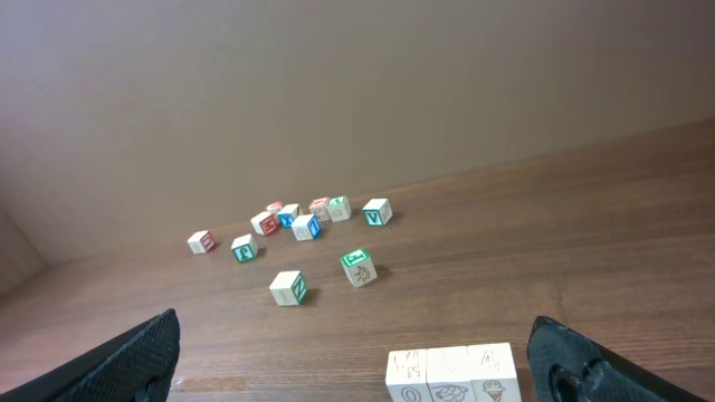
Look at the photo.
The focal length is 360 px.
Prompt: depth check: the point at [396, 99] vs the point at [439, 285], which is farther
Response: the point at [396, 99]

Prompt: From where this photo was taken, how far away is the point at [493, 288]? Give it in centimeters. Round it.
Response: about 35 centimetres

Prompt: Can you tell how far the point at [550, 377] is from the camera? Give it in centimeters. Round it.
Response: about 8 centimetres

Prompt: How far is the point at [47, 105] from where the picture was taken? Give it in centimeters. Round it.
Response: about 69 centimetres

